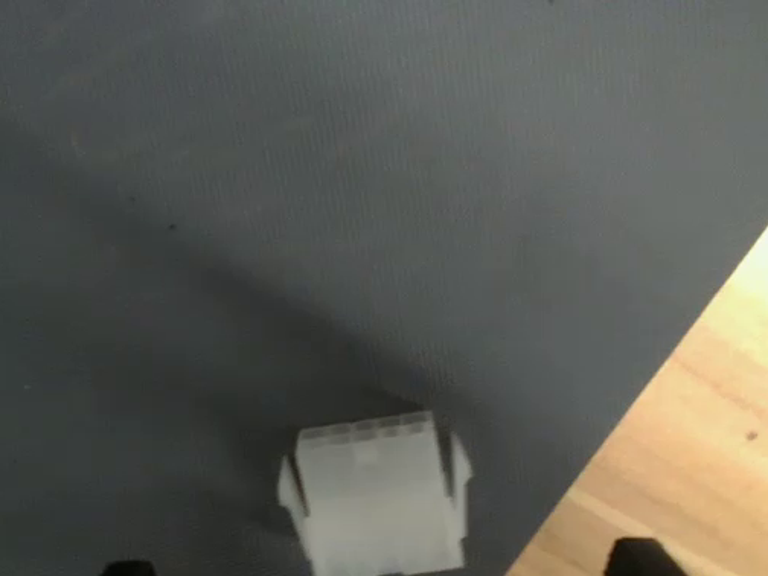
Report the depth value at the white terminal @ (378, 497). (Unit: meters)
approx. 0.151 m

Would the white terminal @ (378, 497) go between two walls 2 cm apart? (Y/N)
N

